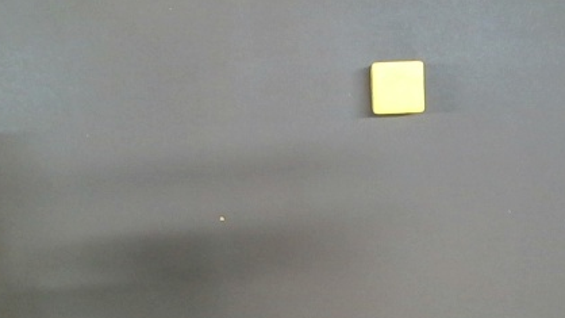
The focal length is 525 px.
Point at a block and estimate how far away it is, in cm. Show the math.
Location: (397, 87)
Endpoints: (369, 89), (425, 86)
Size in pixels = sqrt((425 - 369)^2 + (89 - 86)^2) = 56 px
Real size: about 5.3 cm
Depth = focal length * real size / size in pixels = 525 * 5.3 / 56 = 49.7 cm
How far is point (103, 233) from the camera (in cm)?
58.8
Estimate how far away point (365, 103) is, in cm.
55.4
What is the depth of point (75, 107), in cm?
56.8
